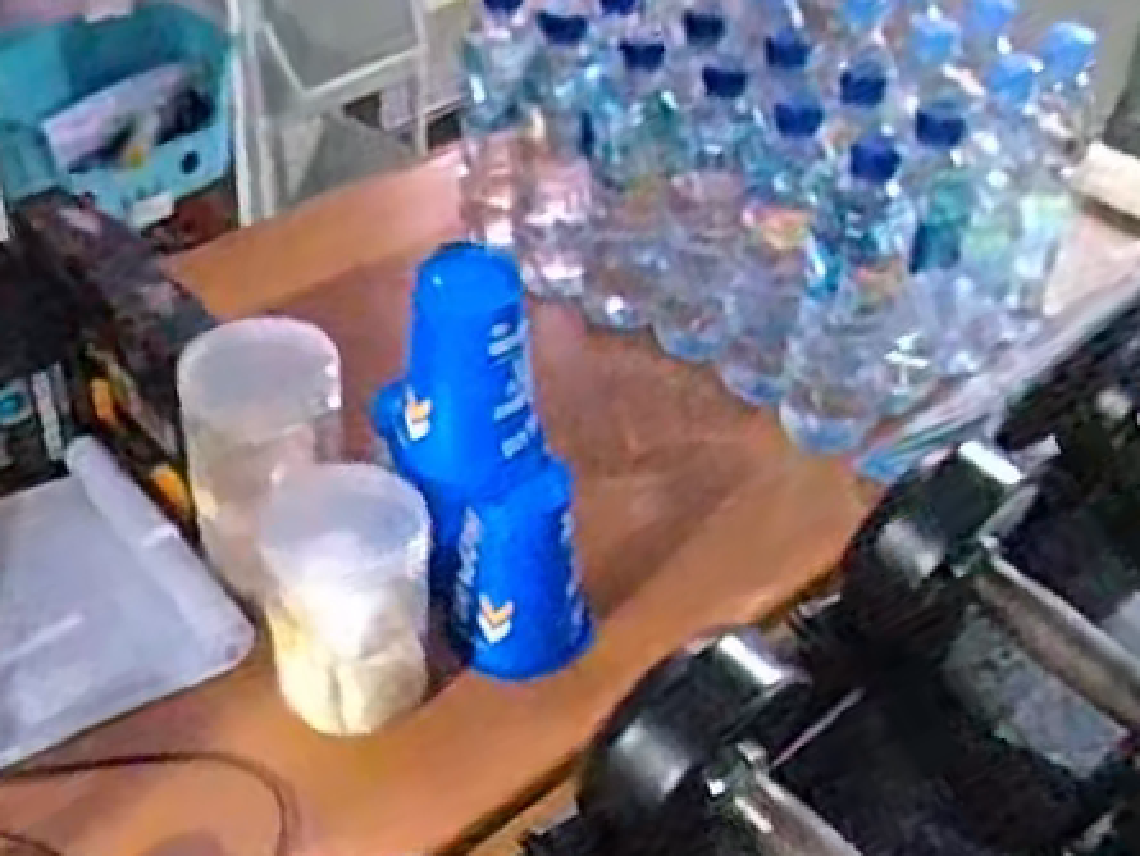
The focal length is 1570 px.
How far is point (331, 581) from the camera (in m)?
0.842
